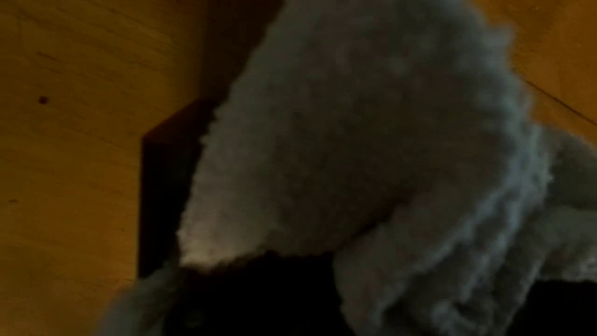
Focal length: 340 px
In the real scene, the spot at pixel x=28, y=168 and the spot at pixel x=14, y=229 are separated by 4.1 centimeters, point to point.
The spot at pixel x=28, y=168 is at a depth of 20.1 centimeters.
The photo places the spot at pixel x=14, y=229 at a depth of 20.9 centimeters.
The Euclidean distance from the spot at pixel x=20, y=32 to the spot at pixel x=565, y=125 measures 35.5 centimeters.
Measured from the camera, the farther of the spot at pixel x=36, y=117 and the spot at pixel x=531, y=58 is the spot at pixel x=531, y=58.
